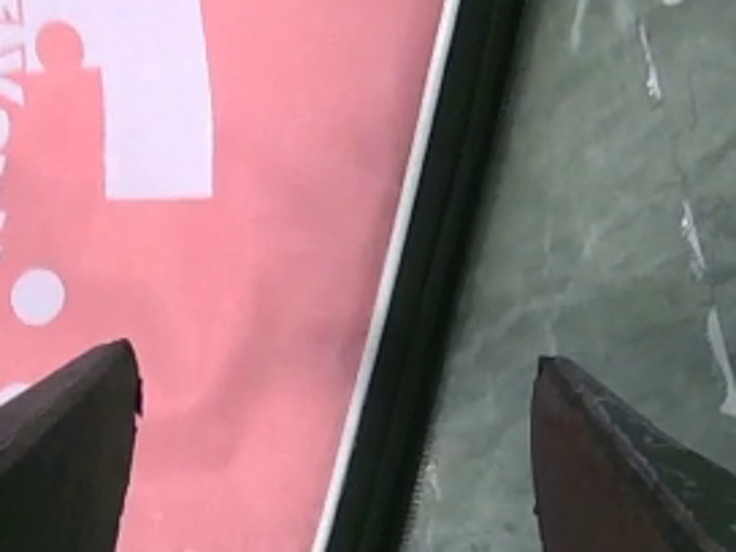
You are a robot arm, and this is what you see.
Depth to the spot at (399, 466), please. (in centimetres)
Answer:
The distance from the camera to the spot at (399, 466) is 23.1 cm.
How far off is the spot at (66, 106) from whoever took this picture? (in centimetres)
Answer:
The spot at (66, 106) lies at roughly 22.3 cm from the camera.
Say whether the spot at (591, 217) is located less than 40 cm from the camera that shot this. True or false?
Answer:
True.
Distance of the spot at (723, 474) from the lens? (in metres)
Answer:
Looking through the camera, the spot at (723, 474) is about 0.100 m away.
